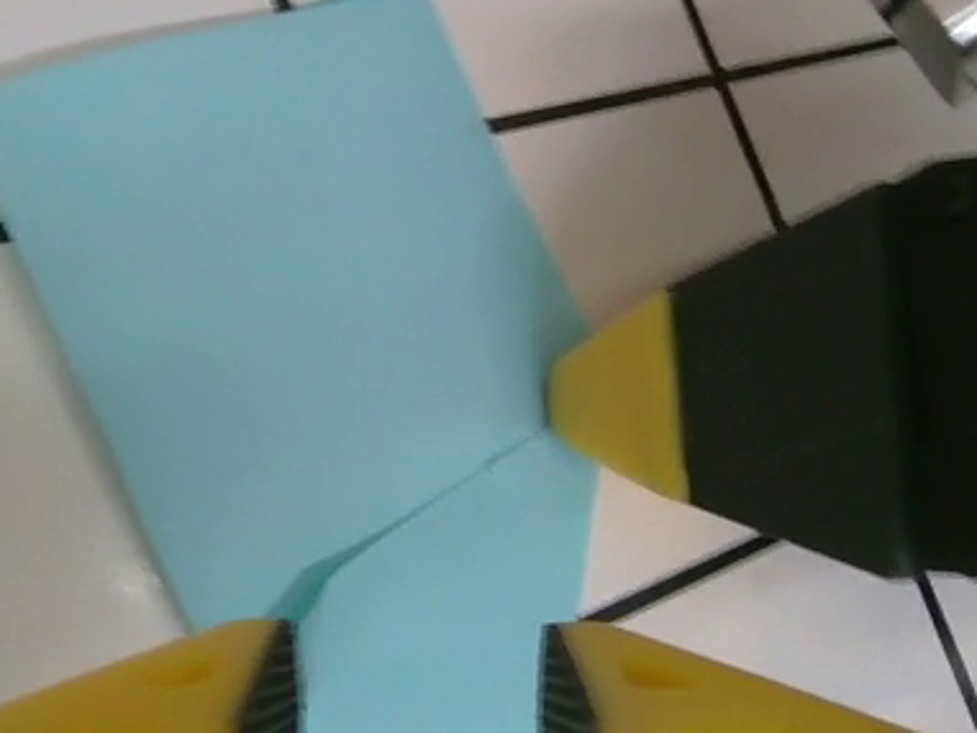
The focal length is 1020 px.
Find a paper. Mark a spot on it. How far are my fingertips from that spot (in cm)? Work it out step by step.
Where the fingertips would meet: pixel (420, 667), depth ~ 9.4 cm
Paper: pixel (288, 260), depth ~ 19.0 cm
Ahead = object depth - fingertip depth = 19.0 - 9.4 = 9.6 cm
Right of the fingertips ~ -2.3 cm
Down from the fingertips ~ -4.1 cm
Straight-line distance = sqrt(ahead**2 + right**2 + down**2) = sqrt(9.6**2 + (-2.3)**2 + (-4.1)**2) = 10.7 cm
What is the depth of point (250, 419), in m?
0.180
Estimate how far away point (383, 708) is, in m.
0.176
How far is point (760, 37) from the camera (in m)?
0.248
